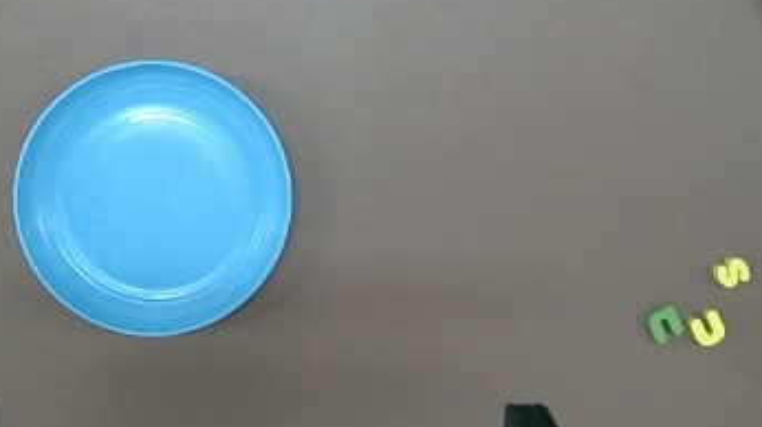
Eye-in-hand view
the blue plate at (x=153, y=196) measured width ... 20.0 centimeters
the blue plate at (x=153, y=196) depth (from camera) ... 62.7 centimeters
